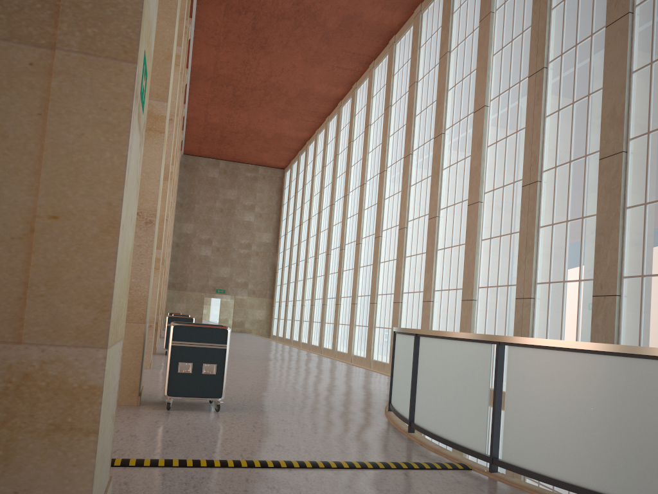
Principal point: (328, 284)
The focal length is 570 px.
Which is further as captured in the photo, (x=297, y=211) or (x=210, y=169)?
(x=210, y=169)

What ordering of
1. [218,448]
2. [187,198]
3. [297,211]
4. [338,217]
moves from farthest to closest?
[187,198] → [297,211] → [338,217] → [218,448]

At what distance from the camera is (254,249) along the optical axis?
5855 cm

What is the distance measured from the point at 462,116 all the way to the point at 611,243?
1032cm

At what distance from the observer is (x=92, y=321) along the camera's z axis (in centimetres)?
398

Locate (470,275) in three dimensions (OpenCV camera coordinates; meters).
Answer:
(5.04, -0.31, 20.32)

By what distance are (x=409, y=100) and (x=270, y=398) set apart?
1961cm

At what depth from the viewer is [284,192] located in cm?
5878

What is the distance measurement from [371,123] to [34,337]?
103ft

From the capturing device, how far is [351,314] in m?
33.2

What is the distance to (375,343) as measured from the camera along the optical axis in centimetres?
2926

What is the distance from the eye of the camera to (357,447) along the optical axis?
8215 millimetres

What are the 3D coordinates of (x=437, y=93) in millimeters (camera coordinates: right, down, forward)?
(4680, -8187, 24431)

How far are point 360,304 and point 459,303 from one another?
37.8 ft

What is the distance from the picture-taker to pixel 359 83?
36180mm

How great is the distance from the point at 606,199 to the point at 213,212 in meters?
47.5

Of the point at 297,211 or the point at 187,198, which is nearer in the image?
the point at 297,211

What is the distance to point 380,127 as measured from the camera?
3179cm

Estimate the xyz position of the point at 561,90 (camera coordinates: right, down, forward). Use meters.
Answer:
(6.76, -5.64, 16.54)

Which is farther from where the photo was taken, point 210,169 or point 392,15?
point 210,169

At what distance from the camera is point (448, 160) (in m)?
23.2

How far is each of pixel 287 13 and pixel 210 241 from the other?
103ft

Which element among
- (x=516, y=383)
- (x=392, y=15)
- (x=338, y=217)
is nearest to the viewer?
(x=516, y=383)
